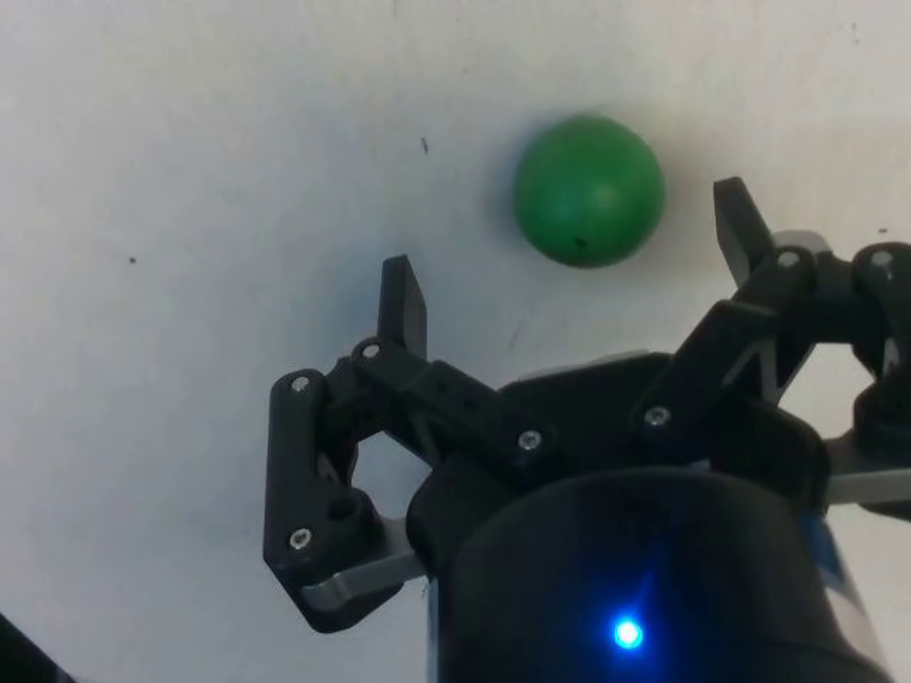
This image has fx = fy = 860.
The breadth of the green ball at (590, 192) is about 4.1 cm.
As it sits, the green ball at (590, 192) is 4.2 cm tall.
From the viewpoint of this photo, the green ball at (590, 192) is 23.5 cm away.
